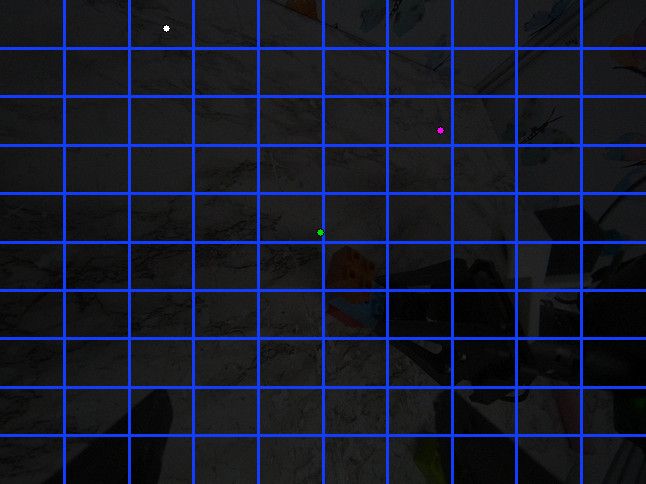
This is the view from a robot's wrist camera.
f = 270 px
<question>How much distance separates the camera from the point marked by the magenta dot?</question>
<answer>51.6 cm.</answer>
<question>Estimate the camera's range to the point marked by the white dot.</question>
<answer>25.9 cm.</answer>
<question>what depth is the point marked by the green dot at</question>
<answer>28.5 cm.</answer>
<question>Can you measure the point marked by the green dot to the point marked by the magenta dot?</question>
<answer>36.3 cm.</answer>
